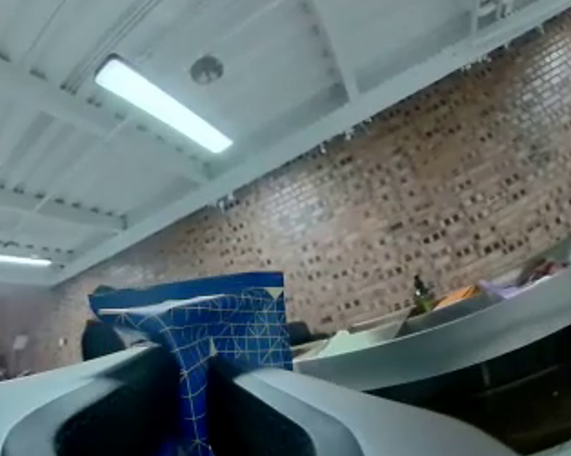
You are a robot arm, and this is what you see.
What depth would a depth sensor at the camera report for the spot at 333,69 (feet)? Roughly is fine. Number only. 11
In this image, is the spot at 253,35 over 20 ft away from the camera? no
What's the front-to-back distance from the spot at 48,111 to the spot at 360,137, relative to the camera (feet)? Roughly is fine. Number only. 5
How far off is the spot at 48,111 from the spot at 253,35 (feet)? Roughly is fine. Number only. 8
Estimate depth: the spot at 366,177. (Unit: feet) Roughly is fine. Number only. 11
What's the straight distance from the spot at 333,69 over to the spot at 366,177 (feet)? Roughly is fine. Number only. 5
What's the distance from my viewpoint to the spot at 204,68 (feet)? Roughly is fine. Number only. 7
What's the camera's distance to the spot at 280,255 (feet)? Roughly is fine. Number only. 11
